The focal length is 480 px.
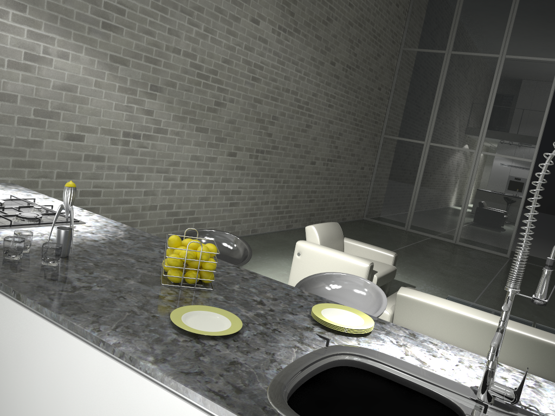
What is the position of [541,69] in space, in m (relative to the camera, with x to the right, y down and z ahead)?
(5.19, -2.73, 9.45)

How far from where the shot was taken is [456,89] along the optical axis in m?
10.3

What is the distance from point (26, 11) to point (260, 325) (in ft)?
11.6

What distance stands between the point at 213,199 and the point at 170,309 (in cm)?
492

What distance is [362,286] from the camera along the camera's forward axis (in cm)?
247

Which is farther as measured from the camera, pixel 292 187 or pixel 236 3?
pixel 292 187

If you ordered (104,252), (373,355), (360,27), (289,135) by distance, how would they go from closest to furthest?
(373,355), (104,252), (289,135), (360,27)

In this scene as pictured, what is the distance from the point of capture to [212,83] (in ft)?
19.1

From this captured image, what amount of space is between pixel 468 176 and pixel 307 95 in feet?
14.5

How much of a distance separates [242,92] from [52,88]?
2725 mm

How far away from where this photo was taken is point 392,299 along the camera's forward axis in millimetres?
3571

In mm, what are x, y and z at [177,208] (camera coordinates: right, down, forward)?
(-1211, 10, 5820)

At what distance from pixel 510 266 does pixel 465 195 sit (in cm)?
192

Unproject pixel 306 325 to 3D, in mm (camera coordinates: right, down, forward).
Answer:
(96, 387, 1585)

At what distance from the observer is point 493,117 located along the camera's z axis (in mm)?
9923

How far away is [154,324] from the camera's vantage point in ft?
4.52

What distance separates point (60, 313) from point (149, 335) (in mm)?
260

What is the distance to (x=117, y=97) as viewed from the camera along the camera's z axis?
470 centimetres

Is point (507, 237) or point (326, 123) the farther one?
point (507, 237)

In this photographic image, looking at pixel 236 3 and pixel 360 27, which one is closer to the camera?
pixel 236 3

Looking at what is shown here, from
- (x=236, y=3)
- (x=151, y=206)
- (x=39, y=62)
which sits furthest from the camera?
(x=236, y=3)

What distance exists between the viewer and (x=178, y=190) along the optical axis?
18.9 feet

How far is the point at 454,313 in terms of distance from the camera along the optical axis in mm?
3100
